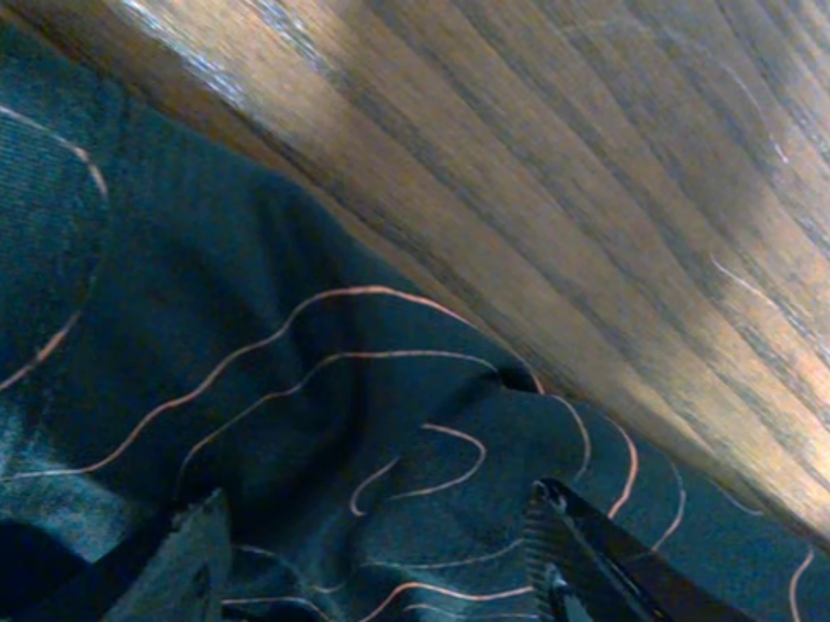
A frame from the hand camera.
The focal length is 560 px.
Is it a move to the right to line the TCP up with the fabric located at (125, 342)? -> no
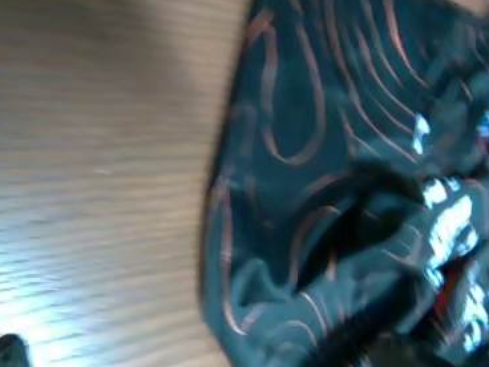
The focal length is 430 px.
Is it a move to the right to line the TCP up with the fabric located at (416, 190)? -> yes
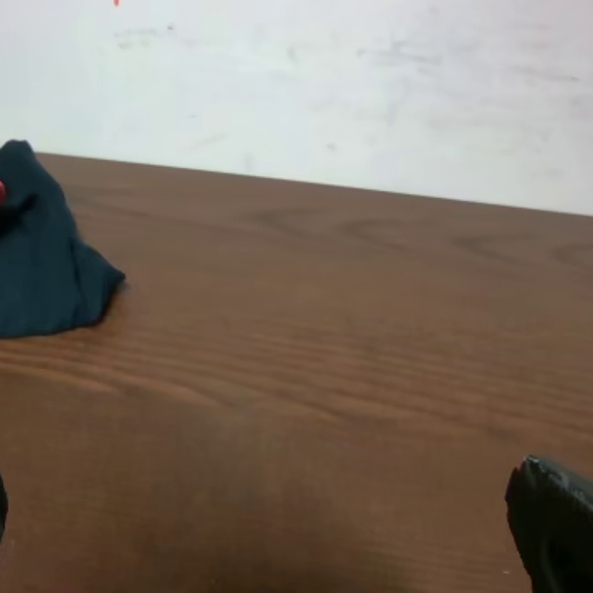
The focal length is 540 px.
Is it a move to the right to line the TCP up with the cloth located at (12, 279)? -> no
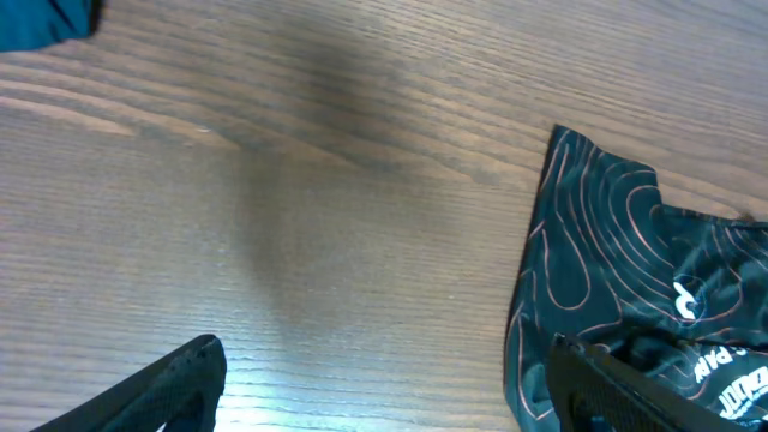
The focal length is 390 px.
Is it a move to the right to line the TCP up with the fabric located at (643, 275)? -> yes
